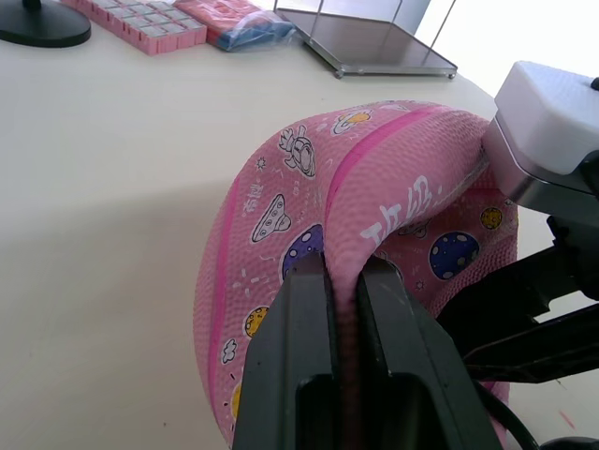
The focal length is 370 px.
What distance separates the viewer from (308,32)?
54.7cm

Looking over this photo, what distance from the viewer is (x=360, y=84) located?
1.688 ft

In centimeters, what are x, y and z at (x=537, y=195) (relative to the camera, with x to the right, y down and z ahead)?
(6.0, -0.7, 9.4)

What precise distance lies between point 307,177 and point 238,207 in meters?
0.04

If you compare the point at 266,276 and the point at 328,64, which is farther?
the point at 328,64

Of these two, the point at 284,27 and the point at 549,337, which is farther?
the point at 284,27

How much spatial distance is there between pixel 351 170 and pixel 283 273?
43mm

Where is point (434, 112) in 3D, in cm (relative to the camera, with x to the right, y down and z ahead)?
(3.9, -3.3, 11.0)

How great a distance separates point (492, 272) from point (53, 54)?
412 millimetres

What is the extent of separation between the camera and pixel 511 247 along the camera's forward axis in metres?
0.14

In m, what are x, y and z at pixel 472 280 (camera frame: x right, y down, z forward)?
(0.067, 0.023, 0.145)

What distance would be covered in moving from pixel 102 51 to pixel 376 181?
0.41 m

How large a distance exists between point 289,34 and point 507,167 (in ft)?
1.73

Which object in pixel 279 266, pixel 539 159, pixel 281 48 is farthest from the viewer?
pixel 281 48

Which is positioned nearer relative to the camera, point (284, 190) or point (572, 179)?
point (572, 179)

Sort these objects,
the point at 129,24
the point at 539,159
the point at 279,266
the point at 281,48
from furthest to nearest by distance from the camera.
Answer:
the point at 281,48, the point at 129,24, the point at 279,266, the point at 539,159

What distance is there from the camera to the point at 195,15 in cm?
46.1

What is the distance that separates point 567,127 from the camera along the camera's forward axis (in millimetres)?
85

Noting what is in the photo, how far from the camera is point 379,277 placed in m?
0.07

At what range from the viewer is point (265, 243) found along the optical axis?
0.414 feet

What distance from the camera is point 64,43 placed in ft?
1.18

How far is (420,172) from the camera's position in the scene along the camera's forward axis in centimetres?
9.2

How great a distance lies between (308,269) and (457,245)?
0.08 metres
